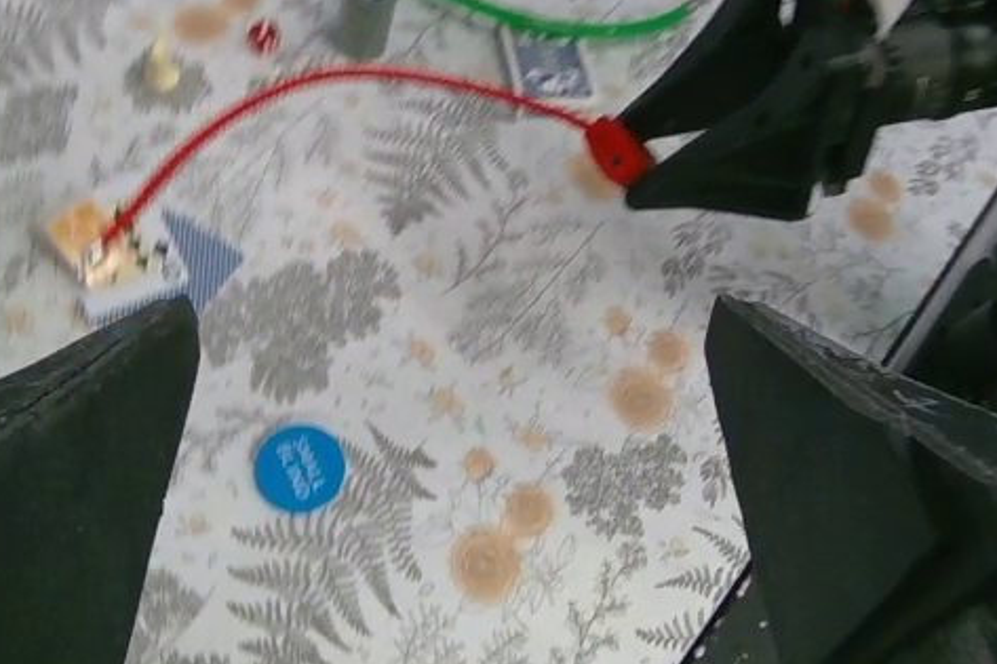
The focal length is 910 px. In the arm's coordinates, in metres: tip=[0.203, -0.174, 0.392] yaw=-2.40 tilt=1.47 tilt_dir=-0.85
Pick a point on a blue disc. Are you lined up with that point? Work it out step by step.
Blue disc: at (298, 469)
Going straight down, the gripper lands at: (309, 654)
Offset right in the picture ≈ -0.015 m
Offset up in the picture ≈ 0.093 m
Picture right, in the arm's axes = (cos(yaw), sin(yaw)) = (cos(-2.40), sin(-2.40)) = (-0.737, -0.675)
Picture up, in the arm's axes = (-sin(yaw), cos(yaw)) = (0.675, -0.737)
Move = offset right · picture right + offset up · picture up = -0.015 · (-0.737, -0.675) + 0.093 · (0.675, -0.737) = (0.074, -0.058) m
Goal = tip + move = (0.203, -0.174) + (0.074, -0.058) = (0.277, -0.232) m
Distance to move = √(0.074² + (-0.058)²) = 0.094 m
Lined up (within 0.02 m)? 0.094 ≥ 0.02, so no
